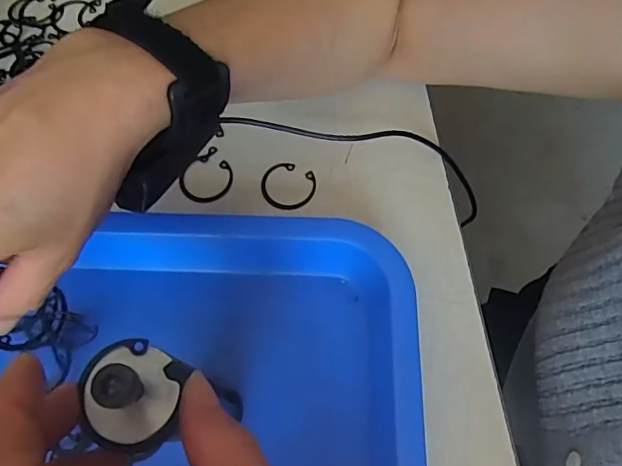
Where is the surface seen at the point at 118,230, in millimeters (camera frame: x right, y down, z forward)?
(-110, -2, 285)

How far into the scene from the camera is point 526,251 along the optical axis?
1.173 metres

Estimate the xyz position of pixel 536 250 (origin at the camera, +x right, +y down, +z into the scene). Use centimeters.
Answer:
(53.2, 4.0, 117.3)

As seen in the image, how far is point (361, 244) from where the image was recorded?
28.0 cm

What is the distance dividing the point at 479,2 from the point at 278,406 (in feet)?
0.829

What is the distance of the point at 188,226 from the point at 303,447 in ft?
0.448

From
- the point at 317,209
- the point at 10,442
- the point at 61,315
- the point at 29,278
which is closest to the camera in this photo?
the point at 10,442

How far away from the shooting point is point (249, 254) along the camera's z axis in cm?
28.8

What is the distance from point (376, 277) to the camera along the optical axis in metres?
0.275

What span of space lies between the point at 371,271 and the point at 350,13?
0.479 ft

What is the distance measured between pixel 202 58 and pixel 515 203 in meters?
1.024

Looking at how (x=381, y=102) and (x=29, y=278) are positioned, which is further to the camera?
(x=381, y=102)

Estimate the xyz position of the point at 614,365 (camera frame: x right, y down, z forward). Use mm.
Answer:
(139, 61, 227)

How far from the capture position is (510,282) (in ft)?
3.920

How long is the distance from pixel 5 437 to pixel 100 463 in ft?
0.209

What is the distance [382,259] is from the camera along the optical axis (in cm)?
27.6

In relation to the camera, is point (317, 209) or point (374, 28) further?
point (317, 209)

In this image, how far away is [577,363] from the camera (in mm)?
246

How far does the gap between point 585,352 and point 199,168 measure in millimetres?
254

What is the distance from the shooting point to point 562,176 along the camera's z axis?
107.4 cm

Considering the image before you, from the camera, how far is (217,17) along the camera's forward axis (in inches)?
9.34

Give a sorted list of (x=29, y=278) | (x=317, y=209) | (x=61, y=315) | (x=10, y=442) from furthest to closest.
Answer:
(x=317, y=209)
(x=61, y=315)
(x=29, y=278)
(x=10, y=442)

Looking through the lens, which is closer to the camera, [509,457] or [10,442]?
[10,442]
